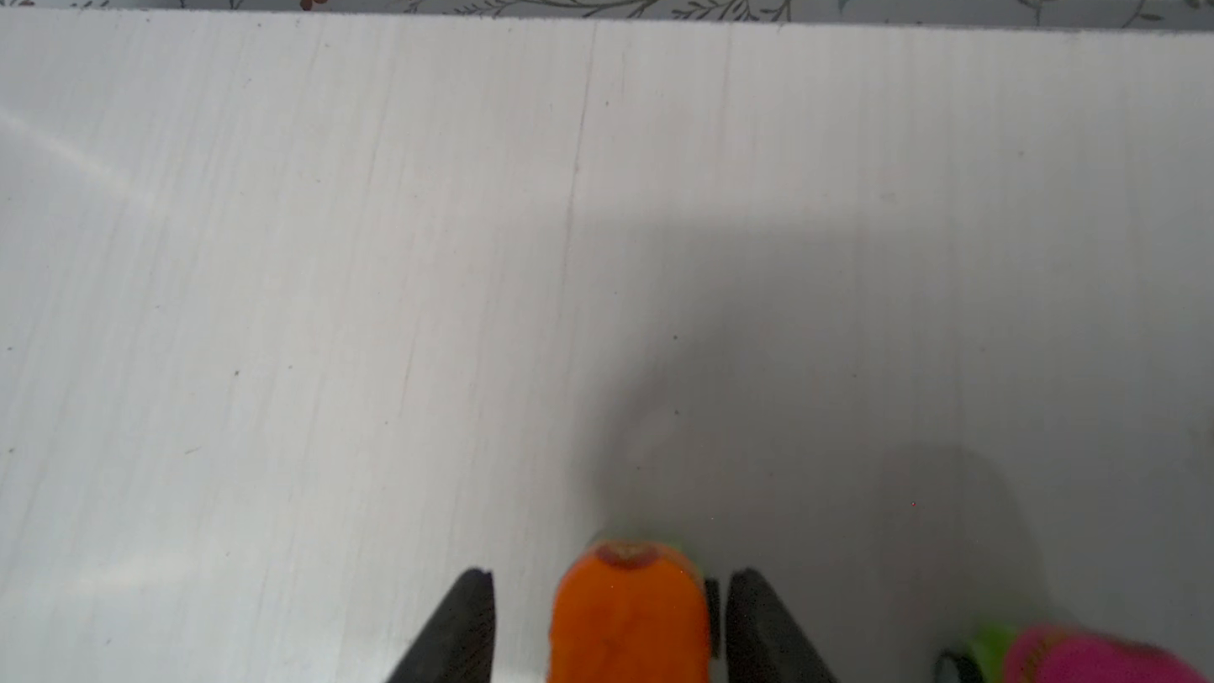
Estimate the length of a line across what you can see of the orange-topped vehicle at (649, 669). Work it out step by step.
Actual span ~ 2.4 cm
Opposite edges: (549, 666), (709, 671)
Span in the image = sqrt((709 - 549)**2 + (671 - 666)**2) = 160 px
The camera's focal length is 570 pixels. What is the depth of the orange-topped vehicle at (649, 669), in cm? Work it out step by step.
Distance from the camera = focal length * actual span / span in the image = 570 * 2.4 / 160 = 8.6 cm
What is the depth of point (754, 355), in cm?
12.7
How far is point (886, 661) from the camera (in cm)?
11.0
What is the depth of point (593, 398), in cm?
12.9
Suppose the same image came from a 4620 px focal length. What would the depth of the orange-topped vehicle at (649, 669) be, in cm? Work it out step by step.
Distance from the camera = focal length * actual span / span in the image = 4620 * 2.4 / 160 = 69.3 cm
